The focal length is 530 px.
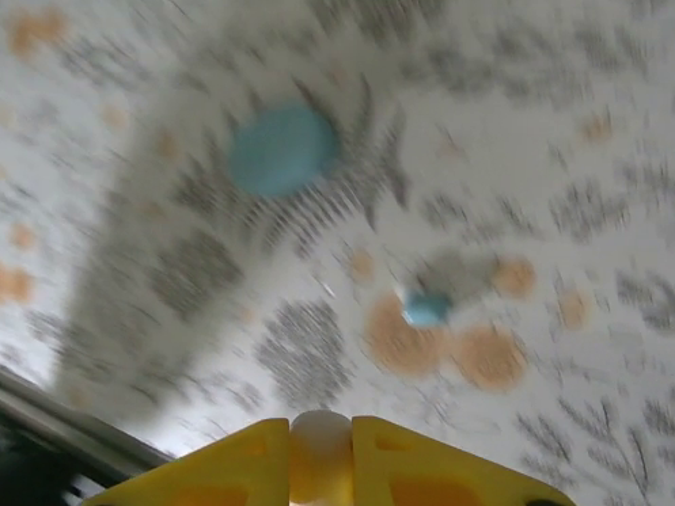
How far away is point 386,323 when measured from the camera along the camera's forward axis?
0.869 feet

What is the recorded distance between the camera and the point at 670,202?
210mm

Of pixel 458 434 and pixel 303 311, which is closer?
pixel 458 434

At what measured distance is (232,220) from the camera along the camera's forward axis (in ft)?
1.01

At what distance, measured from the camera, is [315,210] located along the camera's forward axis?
284mm

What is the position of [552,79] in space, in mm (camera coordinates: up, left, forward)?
(75, -92, 230)

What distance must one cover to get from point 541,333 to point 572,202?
0.06 meters

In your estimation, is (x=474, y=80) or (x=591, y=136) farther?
(x=474, y=80)

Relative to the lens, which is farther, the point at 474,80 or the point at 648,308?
the point at 474,80

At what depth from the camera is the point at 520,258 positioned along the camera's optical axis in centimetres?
23.6

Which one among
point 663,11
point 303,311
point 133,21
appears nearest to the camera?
point 663,11

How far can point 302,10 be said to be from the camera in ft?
0.95

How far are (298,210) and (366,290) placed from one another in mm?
58

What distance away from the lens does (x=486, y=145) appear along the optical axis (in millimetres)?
243

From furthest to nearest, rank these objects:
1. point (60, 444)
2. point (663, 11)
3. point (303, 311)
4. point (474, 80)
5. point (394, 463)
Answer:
point (60, 444)
point (303, 311)
point (474, 80)
point (663, 11)
point (394, 463)

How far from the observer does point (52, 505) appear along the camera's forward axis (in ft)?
1.19

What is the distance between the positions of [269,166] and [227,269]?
0.08 meters

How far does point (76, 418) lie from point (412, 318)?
275 mm

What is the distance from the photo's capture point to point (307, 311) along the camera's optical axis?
0.29 m

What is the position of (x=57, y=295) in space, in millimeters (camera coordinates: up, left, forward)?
(-32, 209, 386)

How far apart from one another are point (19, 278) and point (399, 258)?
320 mm

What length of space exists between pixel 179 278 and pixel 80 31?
206 mm

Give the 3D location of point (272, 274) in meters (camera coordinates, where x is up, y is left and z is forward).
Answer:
(-0.012, 0.037, 0.296)
